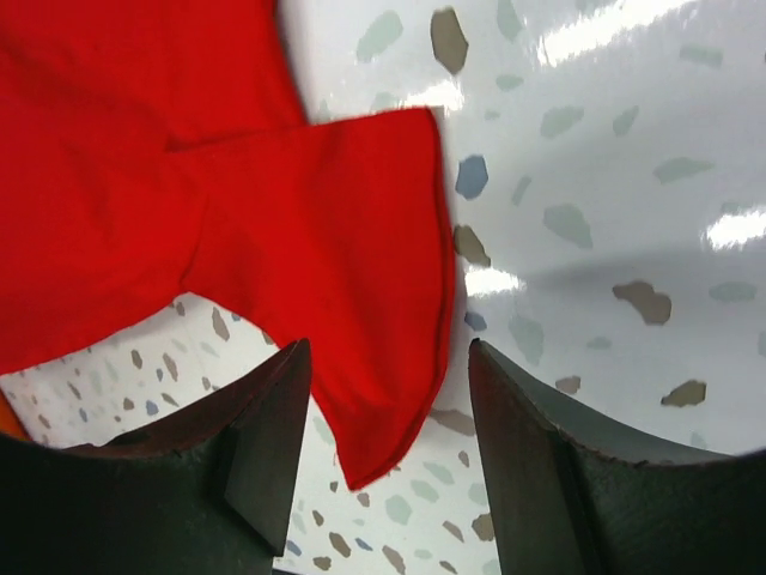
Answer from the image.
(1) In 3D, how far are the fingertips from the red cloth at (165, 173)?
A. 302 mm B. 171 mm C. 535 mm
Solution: B
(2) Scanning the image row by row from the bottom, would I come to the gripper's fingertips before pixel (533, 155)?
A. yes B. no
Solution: A
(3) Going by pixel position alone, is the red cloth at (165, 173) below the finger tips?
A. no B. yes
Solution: A
